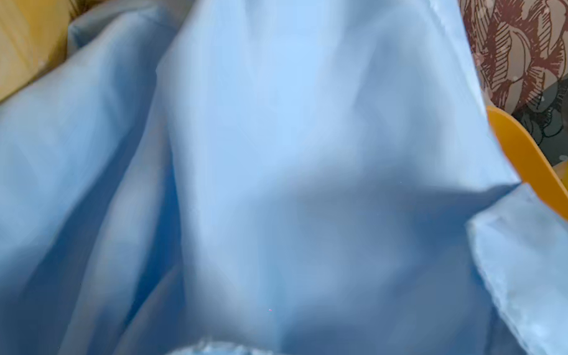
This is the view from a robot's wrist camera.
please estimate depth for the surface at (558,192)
In this image, the depth of the surface at (558,192) is roughly 38.7 centimeters.
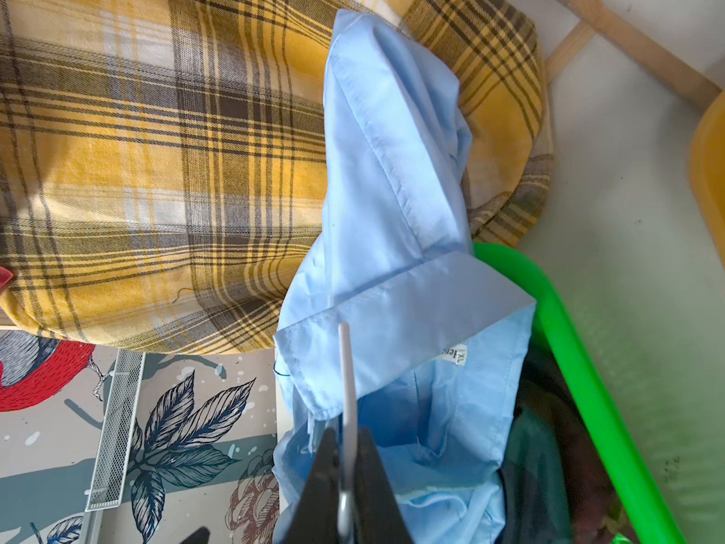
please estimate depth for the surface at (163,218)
In this image, the depth of the surface at (163,218) is roughly 25.8 centimeters.
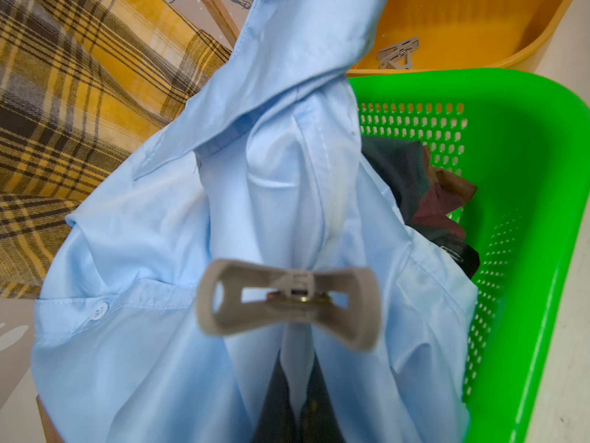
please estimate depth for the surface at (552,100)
In this image, the depth of the surface at (552,100) is roughly 14.5 centimeters.
